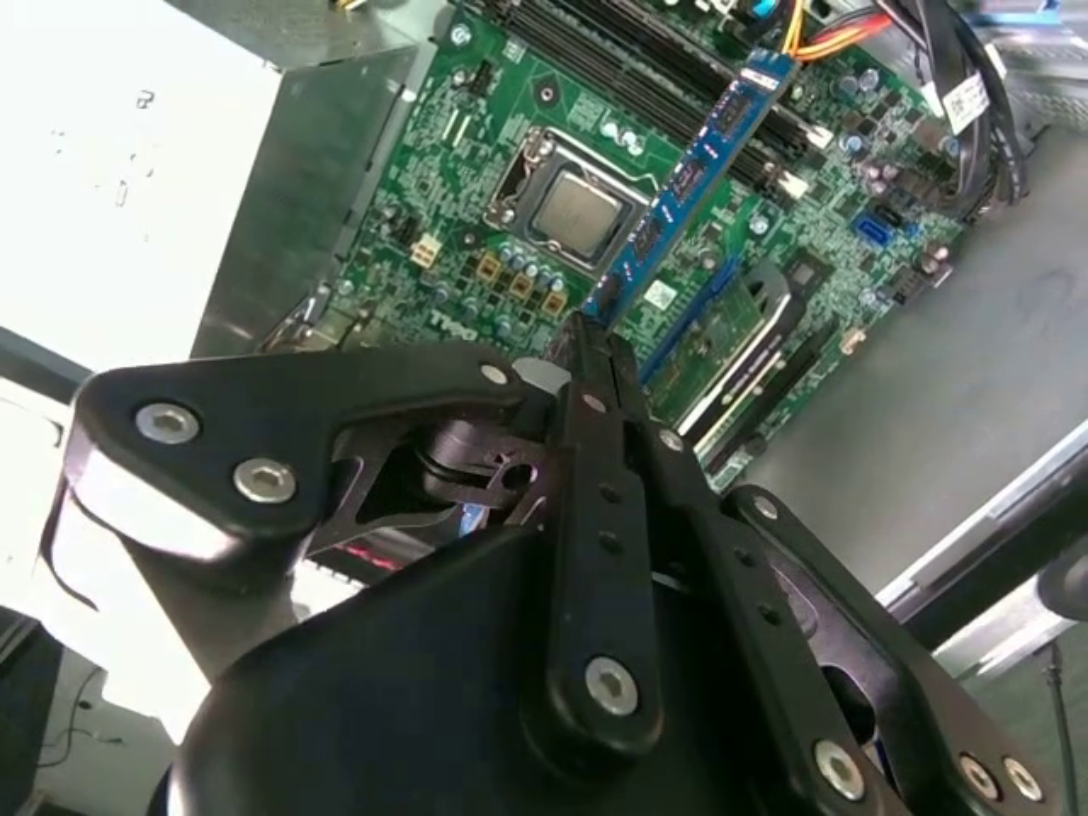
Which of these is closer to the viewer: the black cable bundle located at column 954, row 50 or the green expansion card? the black cable bundle
